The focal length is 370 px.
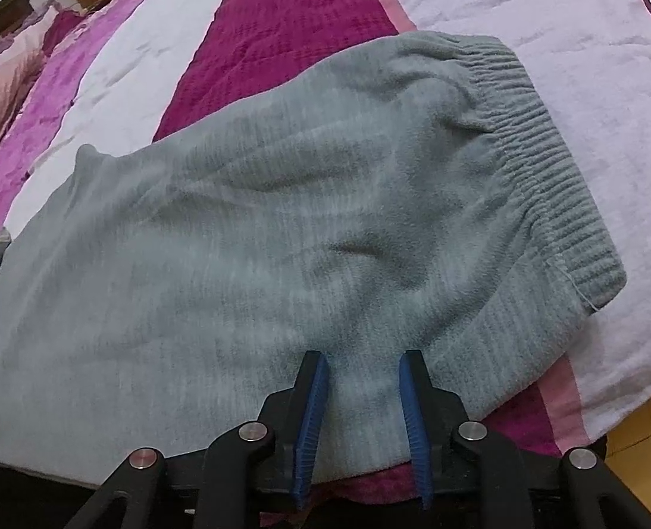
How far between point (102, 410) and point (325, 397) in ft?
0.39

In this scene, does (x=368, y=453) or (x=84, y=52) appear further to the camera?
(x=84, y=52)

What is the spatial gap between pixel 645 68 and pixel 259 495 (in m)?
0.26

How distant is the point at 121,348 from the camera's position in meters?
0.15

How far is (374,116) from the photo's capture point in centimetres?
13.1

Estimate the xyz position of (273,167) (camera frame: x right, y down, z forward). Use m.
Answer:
(-0.022, -0.039, 0.145)

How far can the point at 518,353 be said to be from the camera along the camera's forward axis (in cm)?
9.4

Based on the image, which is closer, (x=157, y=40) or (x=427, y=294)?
(x=427, y=294)

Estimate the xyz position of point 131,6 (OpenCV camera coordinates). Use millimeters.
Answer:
(-521, -657, 671)

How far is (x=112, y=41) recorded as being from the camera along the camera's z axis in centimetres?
50.9

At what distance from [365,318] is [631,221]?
4.24 inches

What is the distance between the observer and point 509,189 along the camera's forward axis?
0.364 ft

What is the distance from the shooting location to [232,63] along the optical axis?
0.792 feet

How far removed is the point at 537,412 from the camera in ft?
0.31

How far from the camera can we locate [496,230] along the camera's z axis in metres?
0.11

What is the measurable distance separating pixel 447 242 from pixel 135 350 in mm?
139

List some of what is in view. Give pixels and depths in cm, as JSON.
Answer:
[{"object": "round bed", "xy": [631, 119], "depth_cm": 11.5}, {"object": "grey fleece pants", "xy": [257, 250], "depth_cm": 14.2}]

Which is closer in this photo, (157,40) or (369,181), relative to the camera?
(369,181)
